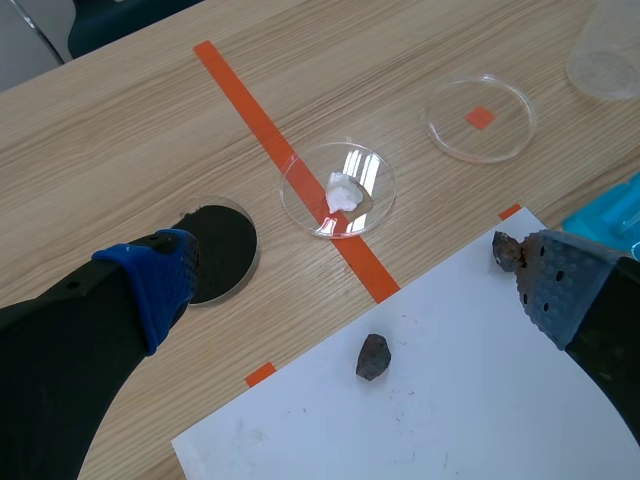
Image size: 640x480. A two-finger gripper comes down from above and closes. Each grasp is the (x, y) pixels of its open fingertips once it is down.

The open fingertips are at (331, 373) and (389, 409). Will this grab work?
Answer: No

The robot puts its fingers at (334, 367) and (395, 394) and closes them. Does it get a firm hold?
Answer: No

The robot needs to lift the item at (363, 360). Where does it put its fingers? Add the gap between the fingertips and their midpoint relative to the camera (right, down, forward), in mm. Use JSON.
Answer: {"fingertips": [[345, 344], [404, 374]], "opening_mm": 41, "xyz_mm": [32, 71, 250]}

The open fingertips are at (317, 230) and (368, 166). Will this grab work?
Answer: Yes

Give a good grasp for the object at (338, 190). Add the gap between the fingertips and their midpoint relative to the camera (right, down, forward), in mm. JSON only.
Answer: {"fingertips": [[312, 197], [377, 194]], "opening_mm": 50, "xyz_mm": [16, -40, 304]}

